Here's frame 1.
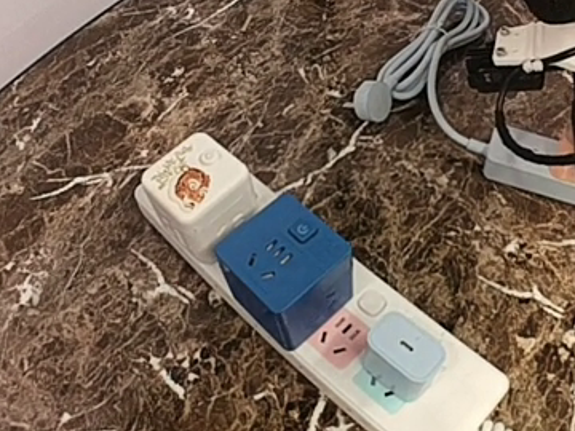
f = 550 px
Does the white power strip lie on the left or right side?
right
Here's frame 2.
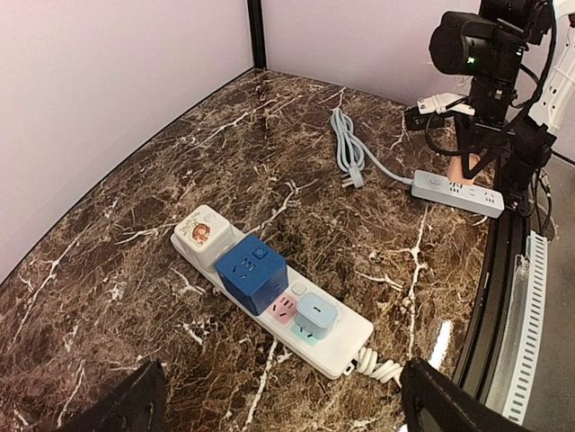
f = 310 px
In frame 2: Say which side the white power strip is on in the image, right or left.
right
